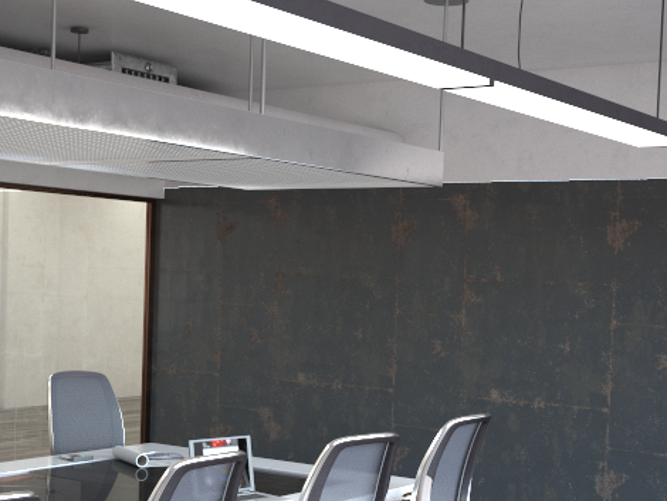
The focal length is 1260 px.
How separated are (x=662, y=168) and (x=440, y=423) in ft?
8.40

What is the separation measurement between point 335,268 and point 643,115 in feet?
16.4

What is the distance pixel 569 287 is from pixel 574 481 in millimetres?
1423

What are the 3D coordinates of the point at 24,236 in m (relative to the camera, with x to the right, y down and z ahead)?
(-2.52, -0.11, 10.23)

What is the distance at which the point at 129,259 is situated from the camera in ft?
37.0

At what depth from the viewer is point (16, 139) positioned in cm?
540

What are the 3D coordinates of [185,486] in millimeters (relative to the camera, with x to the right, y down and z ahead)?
(-507, 806, 4250)

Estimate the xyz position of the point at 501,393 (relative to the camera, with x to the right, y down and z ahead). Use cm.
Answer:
(127, 109, 952)

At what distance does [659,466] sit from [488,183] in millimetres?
2449

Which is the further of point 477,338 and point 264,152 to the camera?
point 477,338

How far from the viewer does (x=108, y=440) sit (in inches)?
290

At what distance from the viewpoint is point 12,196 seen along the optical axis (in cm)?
1012

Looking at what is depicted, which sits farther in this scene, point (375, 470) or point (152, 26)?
point (152, 26)

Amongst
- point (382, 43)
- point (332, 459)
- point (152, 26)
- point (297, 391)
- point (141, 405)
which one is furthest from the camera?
point (141, 405)

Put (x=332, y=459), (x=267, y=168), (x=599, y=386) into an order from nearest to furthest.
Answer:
(x=332, y=459) < (x=267, y=168) < (x=599, y=386)

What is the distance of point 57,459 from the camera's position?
6.65m

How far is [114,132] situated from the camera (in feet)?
16.0

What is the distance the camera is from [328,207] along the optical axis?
10.5 metres

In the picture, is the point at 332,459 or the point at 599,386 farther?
the point at 599,386

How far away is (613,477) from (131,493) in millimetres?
4443

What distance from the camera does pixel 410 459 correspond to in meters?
9.93

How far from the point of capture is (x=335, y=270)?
10397 millimetres

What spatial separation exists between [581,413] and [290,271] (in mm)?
2821
